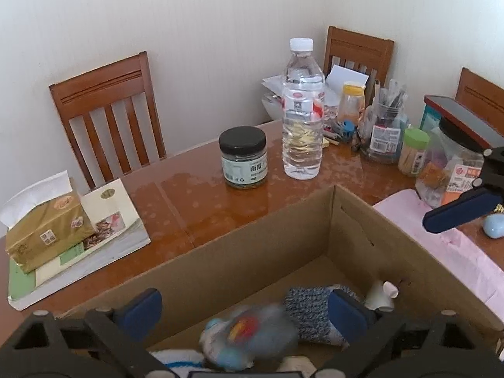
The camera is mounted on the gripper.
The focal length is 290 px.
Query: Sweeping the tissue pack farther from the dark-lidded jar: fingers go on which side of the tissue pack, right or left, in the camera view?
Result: right
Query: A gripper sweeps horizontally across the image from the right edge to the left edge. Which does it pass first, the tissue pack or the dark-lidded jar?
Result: the dark-lidded jar
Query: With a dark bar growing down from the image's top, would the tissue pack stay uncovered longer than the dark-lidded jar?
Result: yes
